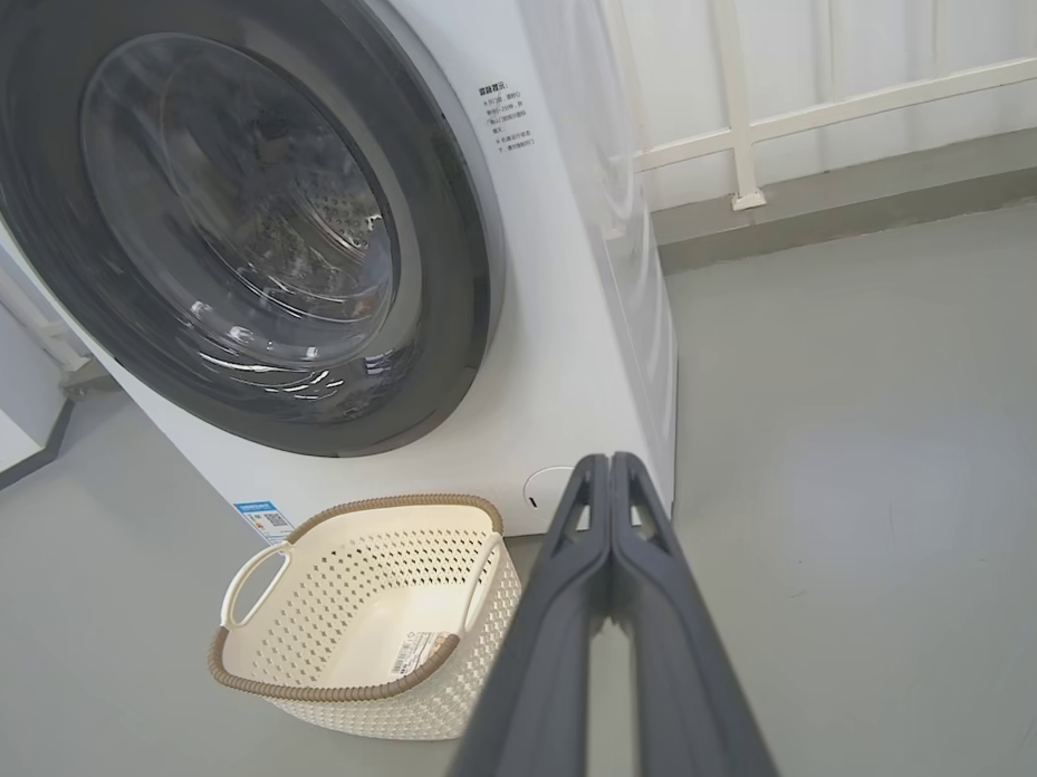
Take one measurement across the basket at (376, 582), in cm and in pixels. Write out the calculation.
True size: about 23.0 cm
Edges: (329, 727), (405, 497)
Size in the image = sqrt((405 - 329)^2 + (727 - 497)^2) = 242 px
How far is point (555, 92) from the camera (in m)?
0.391
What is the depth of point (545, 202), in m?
0.421
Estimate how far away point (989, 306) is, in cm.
80.9
